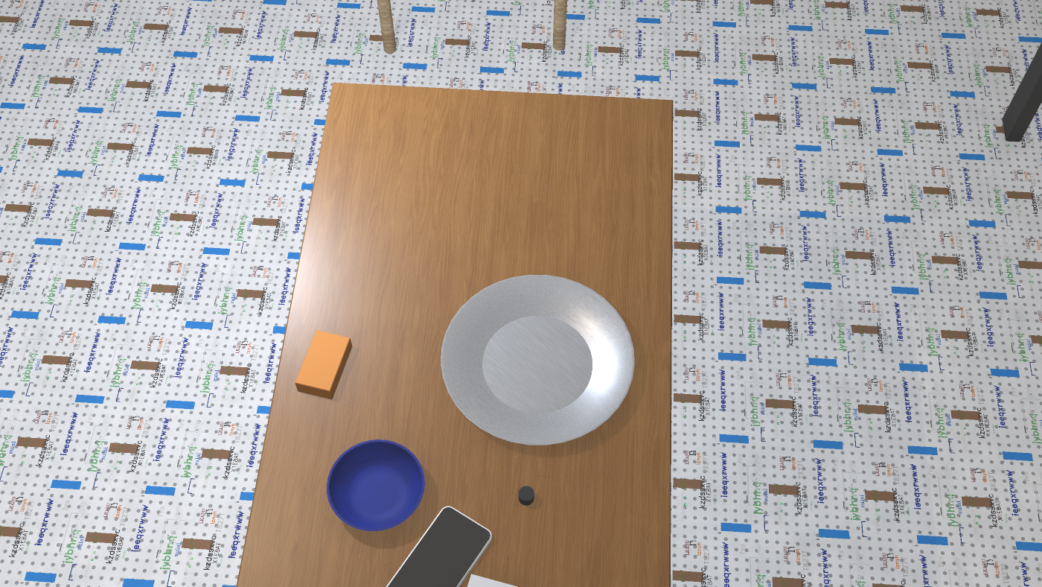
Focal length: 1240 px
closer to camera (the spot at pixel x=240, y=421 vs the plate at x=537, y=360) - The plate at x=537, y=360.
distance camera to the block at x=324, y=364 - 5 ft.
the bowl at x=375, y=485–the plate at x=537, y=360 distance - 1 ft.
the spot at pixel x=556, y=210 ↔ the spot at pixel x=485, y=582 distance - 2 ft.
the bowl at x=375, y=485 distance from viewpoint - 5 ft.
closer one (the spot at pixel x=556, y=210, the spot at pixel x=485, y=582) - The spot at pixel x=485, y=582.
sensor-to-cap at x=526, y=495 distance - 5 ft.
